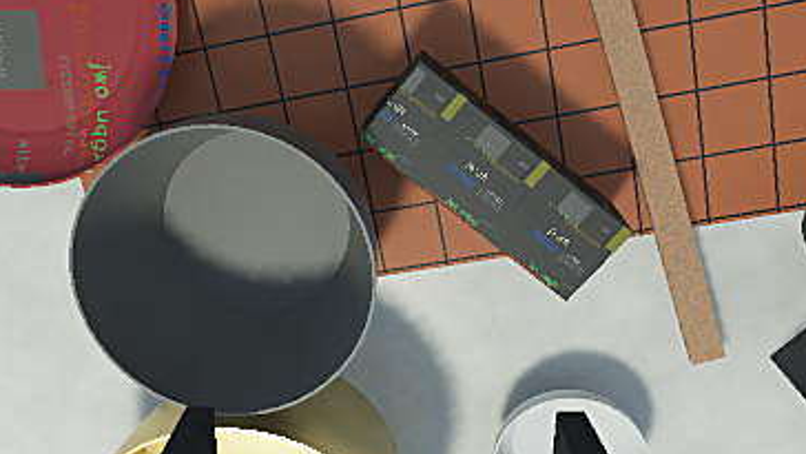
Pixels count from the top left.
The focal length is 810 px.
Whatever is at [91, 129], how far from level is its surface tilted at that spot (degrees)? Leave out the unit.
24
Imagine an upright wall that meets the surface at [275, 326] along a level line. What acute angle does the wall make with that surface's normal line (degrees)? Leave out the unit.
65
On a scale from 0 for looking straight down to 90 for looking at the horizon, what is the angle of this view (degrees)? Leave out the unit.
19
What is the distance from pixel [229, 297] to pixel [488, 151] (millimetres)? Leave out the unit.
175
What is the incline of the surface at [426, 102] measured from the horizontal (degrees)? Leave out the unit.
0
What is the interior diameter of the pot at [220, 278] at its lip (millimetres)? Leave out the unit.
140
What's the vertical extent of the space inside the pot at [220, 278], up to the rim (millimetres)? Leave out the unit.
80
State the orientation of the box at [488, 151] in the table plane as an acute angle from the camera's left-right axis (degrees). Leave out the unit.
39
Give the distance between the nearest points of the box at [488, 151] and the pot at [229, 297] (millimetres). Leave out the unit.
14
